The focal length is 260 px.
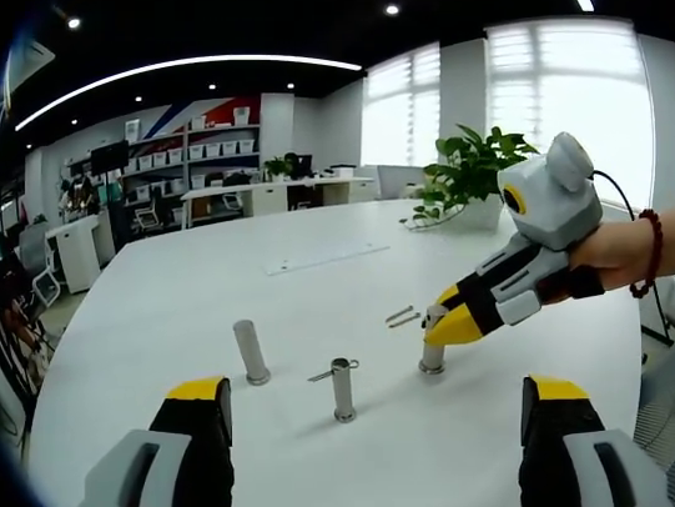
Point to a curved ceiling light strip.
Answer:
(179, 63)

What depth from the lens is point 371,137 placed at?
4.21 meters

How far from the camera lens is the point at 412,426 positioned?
0.575 feet

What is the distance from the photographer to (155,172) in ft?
13.30

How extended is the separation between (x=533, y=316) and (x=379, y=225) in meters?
0.58

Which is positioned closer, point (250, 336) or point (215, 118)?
point (250, 336)

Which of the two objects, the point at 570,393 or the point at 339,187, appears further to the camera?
the point at 339,187

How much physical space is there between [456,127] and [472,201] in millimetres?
2425

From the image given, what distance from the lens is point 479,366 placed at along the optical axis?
9.10 inches

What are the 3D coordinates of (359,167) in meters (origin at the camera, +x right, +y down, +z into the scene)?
(0.356, -1.449, 4.308)

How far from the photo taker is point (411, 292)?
1.311 ft

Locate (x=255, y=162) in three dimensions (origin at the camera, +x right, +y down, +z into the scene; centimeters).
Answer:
(-169.9, -182.4, 496.9)

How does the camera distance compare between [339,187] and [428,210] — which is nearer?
[428,210]

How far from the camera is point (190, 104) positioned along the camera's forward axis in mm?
4199

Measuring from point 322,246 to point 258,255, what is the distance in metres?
0.15

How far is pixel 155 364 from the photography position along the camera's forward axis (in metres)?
0.24

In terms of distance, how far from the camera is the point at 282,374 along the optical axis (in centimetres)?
24.5

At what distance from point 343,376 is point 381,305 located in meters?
0.21
